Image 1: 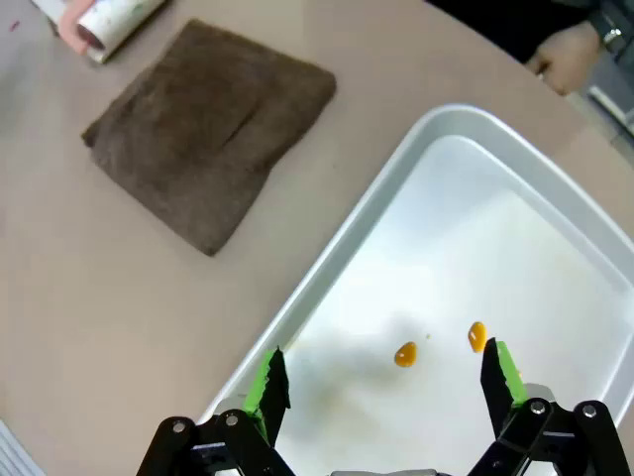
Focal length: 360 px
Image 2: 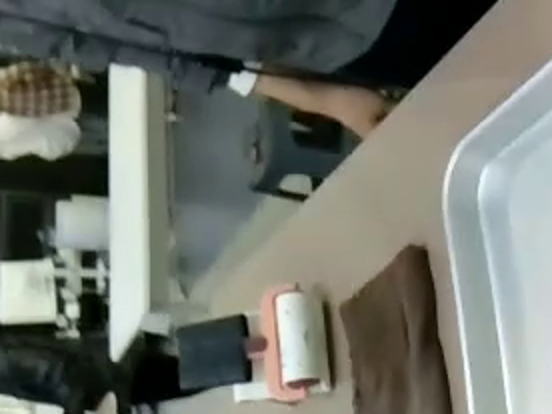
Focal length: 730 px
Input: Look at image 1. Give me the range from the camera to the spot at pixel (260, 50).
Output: ~26.9 centimeters.
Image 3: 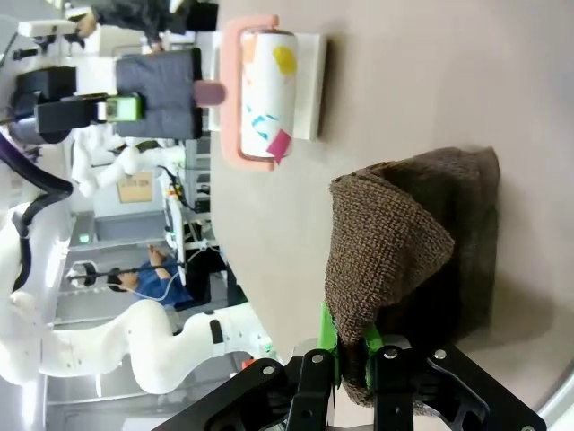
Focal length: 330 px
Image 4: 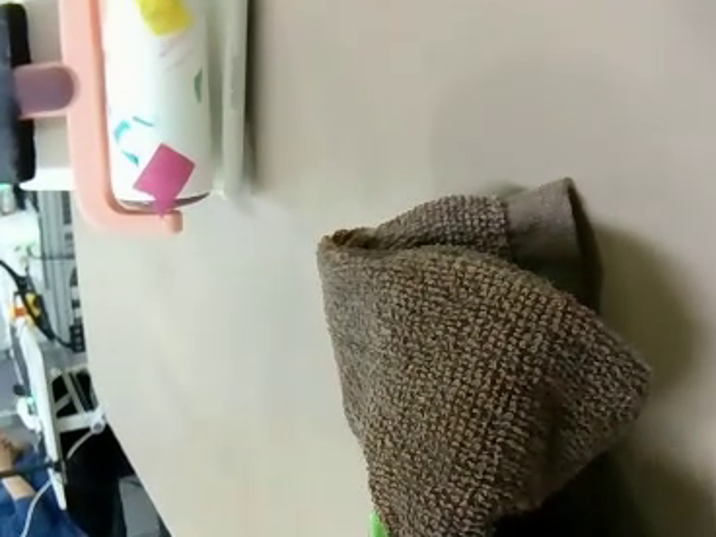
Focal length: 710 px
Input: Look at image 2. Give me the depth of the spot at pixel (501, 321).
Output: ~54.0 centimeters.
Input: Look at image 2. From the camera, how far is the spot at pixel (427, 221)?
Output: ~65.6 centimeters.
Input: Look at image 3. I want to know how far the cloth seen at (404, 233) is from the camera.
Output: ~10.8 centimeters.
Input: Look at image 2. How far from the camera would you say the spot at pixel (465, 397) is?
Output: ~57.4 centimeters.
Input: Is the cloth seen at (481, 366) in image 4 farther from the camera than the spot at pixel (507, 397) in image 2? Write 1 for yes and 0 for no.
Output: 0
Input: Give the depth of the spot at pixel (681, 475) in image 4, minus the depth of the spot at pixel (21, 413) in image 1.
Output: -8.7 centimeters.
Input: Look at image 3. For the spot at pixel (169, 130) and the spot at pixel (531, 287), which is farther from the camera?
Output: The spot at pixel (169, 130).
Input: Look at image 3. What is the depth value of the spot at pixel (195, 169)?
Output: ~193.7 centimeters.
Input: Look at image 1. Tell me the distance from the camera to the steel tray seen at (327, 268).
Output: ~22.9 centimeters.
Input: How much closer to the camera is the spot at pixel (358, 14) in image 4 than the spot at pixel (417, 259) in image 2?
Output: 42.6 centimeters.
